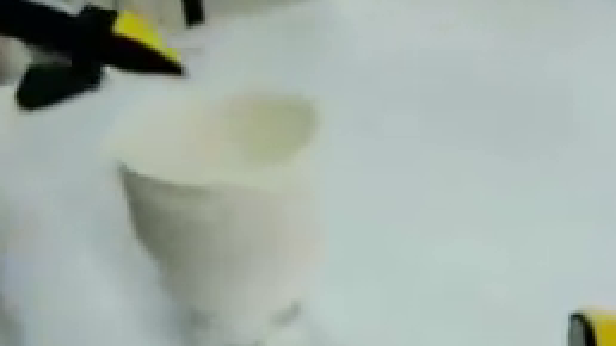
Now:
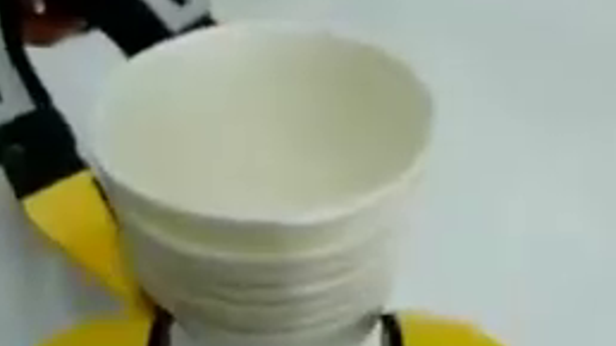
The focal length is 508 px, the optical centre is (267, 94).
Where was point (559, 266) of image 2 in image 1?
[475, 249]
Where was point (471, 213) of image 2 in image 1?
[397, 220]
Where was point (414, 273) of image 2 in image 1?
[357, 268]
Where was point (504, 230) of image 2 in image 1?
[426, 229]
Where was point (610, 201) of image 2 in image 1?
[514, 197]
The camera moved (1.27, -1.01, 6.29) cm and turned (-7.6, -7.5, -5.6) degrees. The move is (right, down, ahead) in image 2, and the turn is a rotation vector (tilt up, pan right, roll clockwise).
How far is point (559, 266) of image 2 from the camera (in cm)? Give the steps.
In image 1: (475, 249)
Lens distortion: too large to triangulate
Depth ≈ 18.8 cm
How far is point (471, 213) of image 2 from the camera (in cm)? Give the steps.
In image 1: (397, 220)
Lens distortion: too large to triangulate
Depth ≈ 22.2 cm
